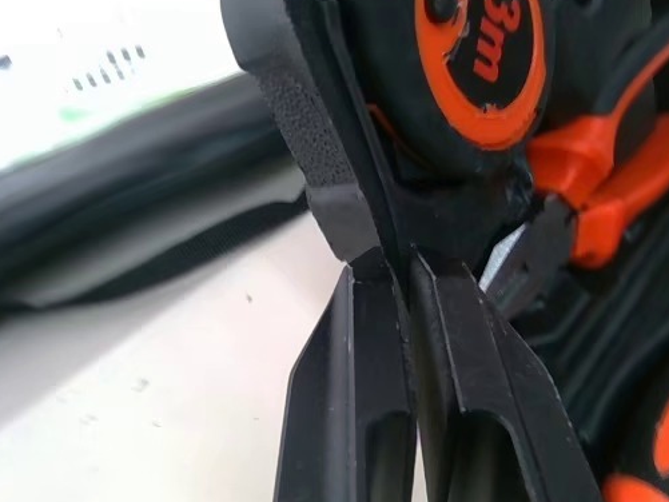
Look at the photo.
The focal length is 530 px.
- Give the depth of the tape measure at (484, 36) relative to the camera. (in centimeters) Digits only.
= 9.8
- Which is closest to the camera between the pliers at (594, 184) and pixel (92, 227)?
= pliers at (594, 184)
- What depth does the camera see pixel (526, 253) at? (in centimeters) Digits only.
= 11.9
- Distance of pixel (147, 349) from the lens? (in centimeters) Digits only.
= 23.2
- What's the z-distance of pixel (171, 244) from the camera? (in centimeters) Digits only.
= 28.0
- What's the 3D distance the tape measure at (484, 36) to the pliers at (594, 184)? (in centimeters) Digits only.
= 6.1
